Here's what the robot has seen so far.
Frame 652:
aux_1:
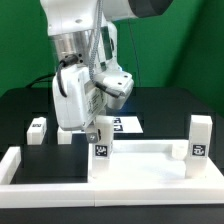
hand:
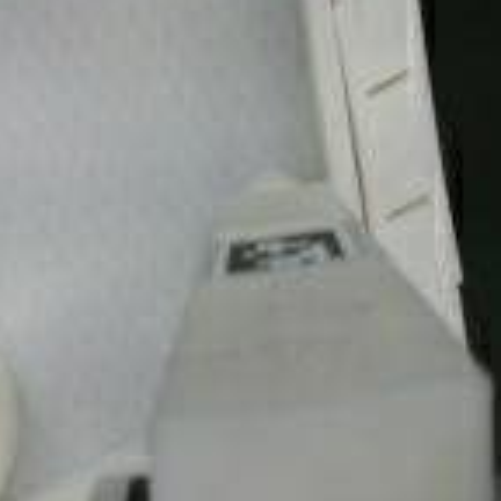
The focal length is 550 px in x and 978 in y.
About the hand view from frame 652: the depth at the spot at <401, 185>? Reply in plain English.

The estimated depth of the spot at <401, 185> from the camera is 0.145 m.

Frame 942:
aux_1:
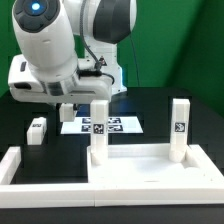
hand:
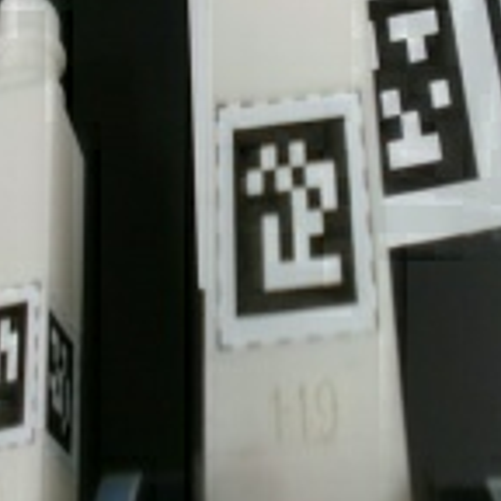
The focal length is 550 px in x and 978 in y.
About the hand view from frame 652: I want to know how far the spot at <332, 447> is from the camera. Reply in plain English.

The camera sees the spot at <332, 447> at a depth of 0.061 m.

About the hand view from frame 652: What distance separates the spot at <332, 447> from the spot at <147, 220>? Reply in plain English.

The vector from the spot at <332, 447> to the spot at <147, 220> has a length of 0.123 m.

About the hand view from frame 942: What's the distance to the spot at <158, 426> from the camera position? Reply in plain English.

Measured from the camera, the spot at <158, 426> is 0.176 m away.

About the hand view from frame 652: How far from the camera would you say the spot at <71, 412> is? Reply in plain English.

From where the picture was taken, the spot at <71, 412> is about 0.183 m away.

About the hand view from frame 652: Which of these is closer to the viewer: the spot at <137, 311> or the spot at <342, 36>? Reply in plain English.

Of the spot at <342, 36> and the spot at <137, 311>, the one nearer the lens is the spot at <342, 36>.

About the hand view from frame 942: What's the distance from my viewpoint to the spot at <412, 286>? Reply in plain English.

The camera depth at the spot at <412, 286> is 0.181 m.

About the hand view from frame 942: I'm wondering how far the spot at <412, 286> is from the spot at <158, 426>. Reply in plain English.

The direct distance between the spot at <158, 426> and the spot at <412, 286> works out to 0.087 m.

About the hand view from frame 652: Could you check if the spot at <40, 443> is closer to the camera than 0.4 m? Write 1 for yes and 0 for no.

1

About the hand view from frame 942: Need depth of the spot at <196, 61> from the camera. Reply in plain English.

The camera is separated from the spot at <196, 61> by 0.206 m.

